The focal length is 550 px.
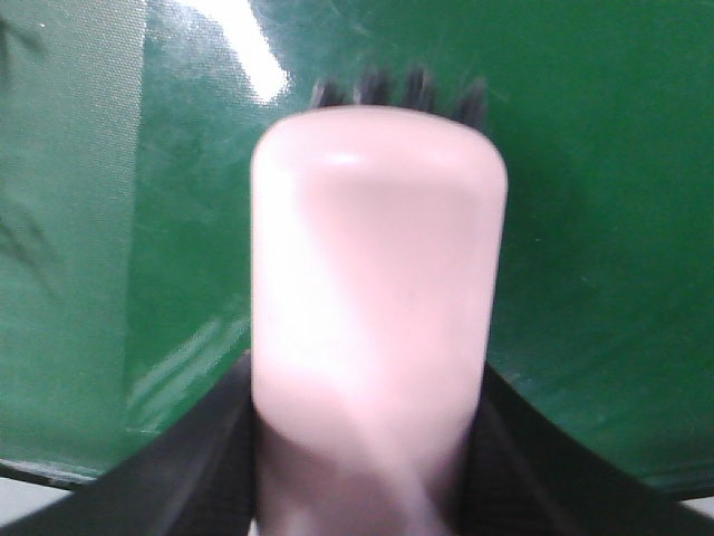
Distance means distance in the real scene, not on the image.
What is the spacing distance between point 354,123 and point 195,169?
0.489ft

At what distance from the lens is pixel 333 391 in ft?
0.300

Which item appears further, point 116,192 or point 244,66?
point 116,192

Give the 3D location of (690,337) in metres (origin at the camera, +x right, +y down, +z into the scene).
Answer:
(0.131, 0.035, 0.220)

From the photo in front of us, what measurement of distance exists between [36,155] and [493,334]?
0.201 metres

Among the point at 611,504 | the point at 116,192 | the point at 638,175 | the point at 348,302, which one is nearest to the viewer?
the point at 611,504

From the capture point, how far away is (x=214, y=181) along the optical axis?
0.221 metres

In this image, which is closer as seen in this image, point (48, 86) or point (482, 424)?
point (482, 424)

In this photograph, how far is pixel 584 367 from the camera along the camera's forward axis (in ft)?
0.750

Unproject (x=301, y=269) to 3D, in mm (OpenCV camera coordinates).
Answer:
(-9, 3, 89)

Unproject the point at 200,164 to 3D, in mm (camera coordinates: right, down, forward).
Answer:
(-62, -34, 219)

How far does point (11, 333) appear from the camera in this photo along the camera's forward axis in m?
0.251

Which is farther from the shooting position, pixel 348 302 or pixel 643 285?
pixel 643 285

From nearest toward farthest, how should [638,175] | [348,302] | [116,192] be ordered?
[348,302]
[638,175]
[116,192]

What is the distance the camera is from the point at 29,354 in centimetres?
25.4

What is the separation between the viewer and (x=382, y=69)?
201mm

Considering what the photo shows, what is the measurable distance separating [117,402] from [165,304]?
59mm

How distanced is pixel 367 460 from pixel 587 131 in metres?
0.155

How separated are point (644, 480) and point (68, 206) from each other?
270 mm

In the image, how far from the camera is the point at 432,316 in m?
0.091

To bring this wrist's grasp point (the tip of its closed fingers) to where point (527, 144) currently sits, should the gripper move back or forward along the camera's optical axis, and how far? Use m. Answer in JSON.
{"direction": "forward", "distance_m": 0.083}

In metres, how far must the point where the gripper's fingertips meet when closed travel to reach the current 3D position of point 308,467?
0.027

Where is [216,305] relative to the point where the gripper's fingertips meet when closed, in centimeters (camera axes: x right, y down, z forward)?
(-6.1, -0.6, 11.8)

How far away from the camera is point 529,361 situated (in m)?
0.231

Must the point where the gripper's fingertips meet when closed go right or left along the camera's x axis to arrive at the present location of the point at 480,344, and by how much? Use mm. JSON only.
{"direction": "right", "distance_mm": 22}

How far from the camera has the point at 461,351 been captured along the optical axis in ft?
0.311
